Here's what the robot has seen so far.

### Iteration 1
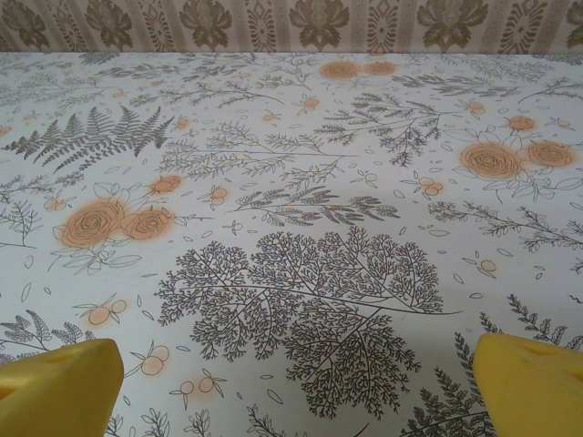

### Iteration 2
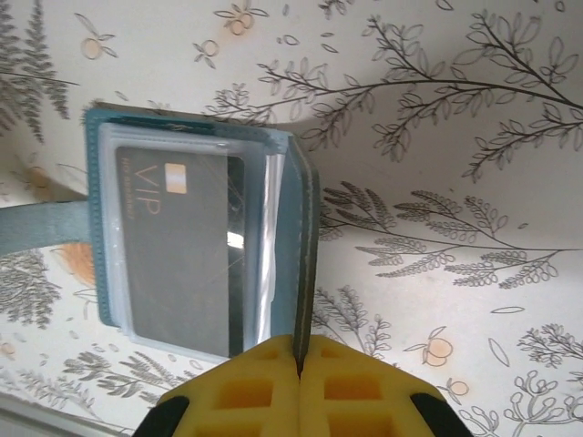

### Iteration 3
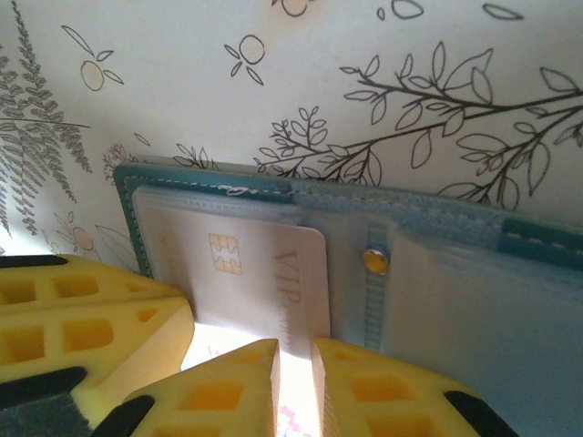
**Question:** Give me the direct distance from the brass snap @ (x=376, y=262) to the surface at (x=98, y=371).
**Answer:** approx. 0.062 m

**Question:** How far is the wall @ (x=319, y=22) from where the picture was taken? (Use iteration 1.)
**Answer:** approx. 0.398 m

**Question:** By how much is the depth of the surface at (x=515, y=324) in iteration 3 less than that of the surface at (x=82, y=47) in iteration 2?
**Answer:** 0.080 m

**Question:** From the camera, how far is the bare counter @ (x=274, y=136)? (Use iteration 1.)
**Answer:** approx. 0.293 m

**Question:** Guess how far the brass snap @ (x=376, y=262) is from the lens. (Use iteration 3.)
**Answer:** approx. 0.073 m

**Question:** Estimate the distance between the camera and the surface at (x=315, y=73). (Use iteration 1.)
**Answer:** approx. 0.362 m

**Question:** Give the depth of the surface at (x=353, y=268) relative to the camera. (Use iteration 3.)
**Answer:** approx. 0.077 m

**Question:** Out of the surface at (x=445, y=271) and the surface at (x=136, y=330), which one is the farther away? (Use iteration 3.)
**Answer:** the surface at (x=136, y=330)

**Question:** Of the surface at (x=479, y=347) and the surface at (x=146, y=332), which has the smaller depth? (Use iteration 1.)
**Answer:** the surface at (x=479, y=347)

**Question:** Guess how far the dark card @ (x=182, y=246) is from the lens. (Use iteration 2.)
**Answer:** approx. 0.142 m

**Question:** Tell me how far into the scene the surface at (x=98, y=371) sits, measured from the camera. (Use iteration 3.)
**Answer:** approx. 0.073 m

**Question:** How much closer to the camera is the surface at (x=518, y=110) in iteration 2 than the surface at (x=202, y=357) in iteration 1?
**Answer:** 0.061 m

